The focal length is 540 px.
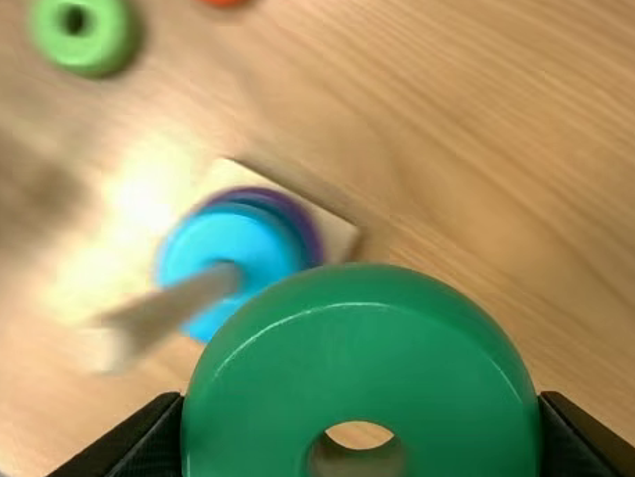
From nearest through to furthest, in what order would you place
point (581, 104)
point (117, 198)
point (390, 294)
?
point (390, 294), point (581, 104), point (117, 198)

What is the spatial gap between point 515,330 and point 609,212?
86 mm

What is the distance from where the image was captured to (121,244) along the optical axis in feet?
1.05

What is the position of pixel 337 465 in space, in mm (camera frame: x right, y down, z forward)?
(4, 41, 97)

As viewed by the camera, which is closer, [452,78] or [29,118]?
[452,78]

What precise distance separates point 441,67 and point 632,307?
0.579 ft

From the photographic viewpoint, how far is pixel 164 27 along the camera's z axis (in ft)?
1.01

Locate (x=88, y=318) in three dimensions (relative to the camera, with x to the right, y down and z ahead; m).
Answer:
(-0.133, 0.046, 0.323)

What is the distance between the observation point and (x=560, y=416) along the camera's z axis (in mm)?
80

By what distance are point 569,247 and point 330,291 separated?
25.7cm

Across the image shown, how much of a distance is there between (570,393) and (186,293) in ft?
0.79

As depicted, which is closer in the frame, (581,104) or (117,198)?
(581,104)

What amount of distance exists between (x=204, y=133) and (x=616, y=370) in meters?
0.27

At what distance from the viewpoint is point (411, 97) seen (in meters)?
0.30

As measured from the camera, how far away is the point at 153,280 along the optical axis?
1.045 ft

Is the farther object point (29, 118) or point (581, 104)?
point (29, 118)

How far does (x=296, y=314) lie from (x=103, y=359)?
0.07 m

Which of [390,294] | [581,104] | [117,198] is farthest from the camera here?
[117,198]

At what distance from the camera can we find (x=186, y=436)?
0.281 ft

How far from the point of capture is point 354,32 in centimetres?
29.9

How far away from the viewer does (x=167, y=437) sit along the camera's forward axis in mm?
88

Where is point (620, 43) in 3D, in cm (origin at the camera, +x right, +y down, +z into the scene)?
(17.0, -11.0, 28.6)

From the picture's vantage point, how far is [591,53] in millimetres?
288
